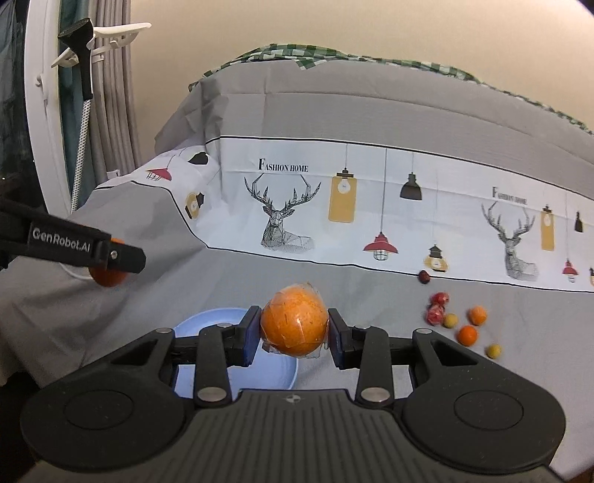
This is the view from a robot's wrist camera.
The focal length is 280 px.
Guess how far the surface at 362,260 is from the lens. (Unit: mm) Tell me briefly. The camera is separated from the surface at 362,260 by 610 mm.
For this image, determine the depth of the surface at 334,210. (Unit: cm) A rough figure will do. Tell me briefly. The depth of the surface at 334,210 is 67 cm.
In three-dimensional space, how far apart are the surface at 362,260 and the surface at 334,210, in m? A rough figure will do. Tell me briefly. Between the surface at 362,260 and the surface at 334,210, the distance is 0.14 m.
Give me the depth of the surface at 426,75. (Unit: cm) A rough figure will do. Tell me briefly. The camera is separated from the surface at 426,75 by 58 cm.
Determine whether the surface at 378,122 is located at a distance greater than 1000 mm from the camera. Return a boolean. false
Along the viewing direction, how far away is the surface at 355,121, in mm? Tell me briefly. In this image, the depth of the surface at 355,121 is roughly 637 mm.
